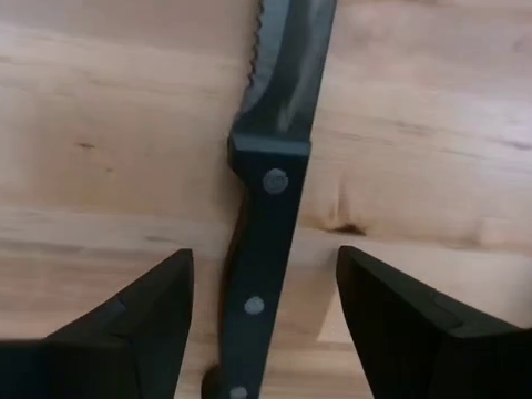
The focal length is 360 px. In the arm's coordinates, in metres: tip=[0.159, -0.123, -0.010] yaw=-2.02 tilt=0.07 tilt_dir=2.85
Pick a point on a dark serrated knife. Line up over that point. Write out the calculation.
Dark serrated knife: pixel (269, 137)
Going straight down, the gripper lands at: (265, 260)
Error right in the picture ≈ -0.001 m
Error up in the picture ≈ 0.039 m
Picture right, in the arm's axes = (cos(yaw), sin(yaw)) = (cos(-2.02), sin(-2.02)) = (-0.434, -0.901)
Picture up, in the arm's axes = (-sin(yaw), cos(yaw)) = (0.901, -0.434)
Move = error right × picture right + error up × picture up = -0.001 × (-0.434, -0.901) + 0.039 × (0.901, -0.434) = (0.036, -0.016) m
Goal = tip + move = (0.159, -0.123) + (0.036, -0.016) = (0.195, -0.139) m
Distance to move = √(0.036² + (-0.016)²) = 0.039 m
Lined up to begin with (within 0.02 m)? 0.039 ≥ 0.02, so no
